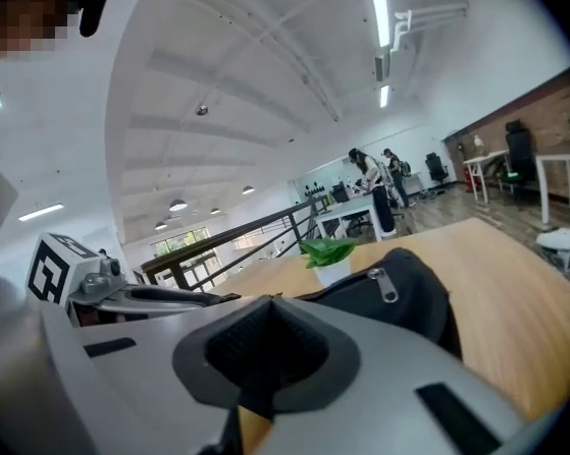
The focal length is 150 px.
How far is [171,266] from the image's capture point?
2.387 ft

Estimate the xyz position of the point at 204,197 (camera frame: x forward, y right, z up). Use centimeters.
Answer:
(669.6, -383.5, 141.2)

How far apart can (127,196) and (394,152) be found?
9139mm

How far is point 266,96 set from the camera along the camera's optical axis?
2984mm

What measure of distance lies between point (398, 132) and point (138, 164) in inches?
314.86

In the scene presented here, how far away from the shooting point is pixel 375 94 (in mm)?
3463

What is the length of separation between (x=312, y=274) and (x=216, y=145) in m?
5.151

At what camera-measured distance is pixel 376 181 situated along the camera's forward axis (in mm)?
2258

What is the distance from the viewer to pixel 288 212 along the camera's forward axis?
1.811 metres

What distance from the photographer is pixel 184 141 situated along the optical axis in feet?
11.056

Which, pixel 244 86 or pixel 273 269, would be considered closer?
pixel 273 269

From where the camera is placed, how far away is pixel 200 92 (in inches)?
83.16

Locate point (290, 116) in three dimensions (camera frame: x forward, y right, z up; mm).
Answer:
(4211, 219, 3484)

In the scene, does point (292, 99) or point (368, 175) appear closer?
point (368, 175)

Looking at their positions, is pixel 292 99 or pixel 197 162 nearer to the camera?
pixel 292 99

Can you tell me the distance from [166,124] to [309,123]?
4585mm

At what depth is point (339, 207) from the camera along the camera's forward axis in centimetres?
245.1
